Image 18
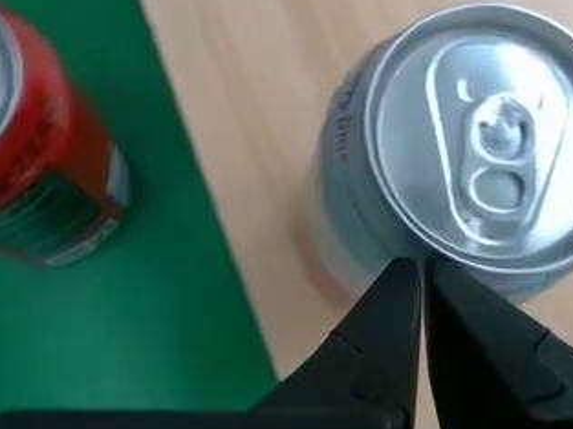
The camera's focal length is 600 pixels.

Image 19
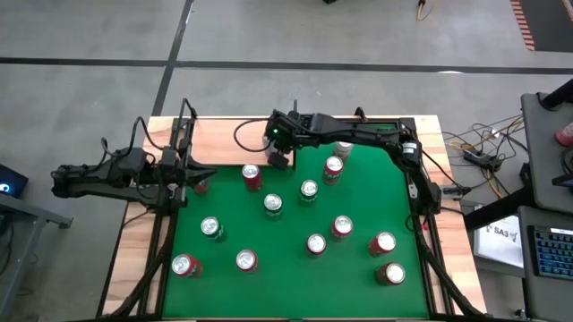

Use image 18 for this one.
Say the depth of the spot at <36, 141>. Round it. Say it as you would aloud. sixteen centimetres
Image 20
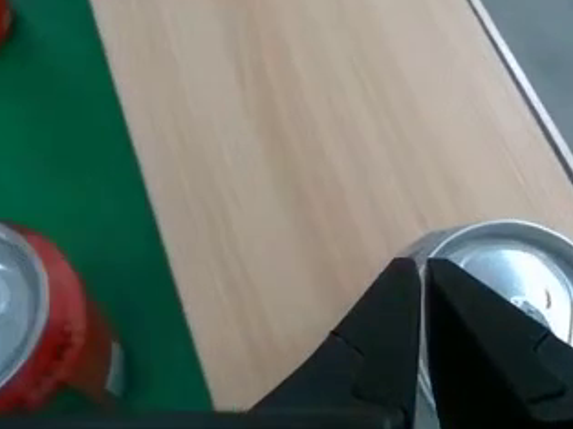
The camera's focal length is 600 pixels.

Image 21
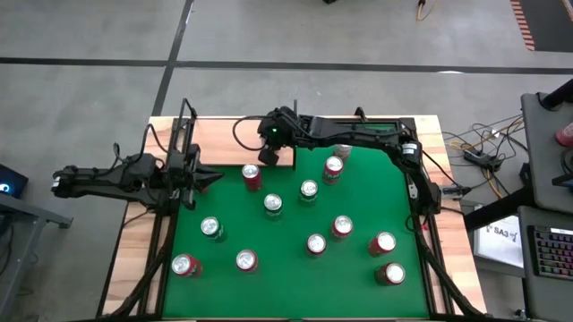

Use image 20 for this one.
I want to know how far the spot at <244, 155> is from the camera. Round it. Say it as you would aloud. twenty-seven centimetres
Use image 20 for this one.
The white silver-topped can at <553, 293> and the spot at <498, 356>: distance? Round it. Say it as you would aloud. seven centimetres
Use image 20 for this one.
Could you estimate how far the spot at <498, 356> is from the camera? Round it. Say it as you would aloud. seven centimetres
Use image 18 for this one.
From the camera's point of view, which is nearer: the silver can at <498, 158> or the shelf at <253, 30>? the silver can
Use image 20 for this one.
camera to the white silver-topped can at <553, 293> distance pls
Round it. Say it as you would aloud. thirteen centimetres
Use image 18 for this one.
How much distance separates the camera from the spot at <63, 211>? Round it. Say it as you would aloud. twenty centimetres
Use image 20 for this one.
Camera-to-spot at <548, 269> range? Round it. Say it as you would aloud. thirteen centimetres
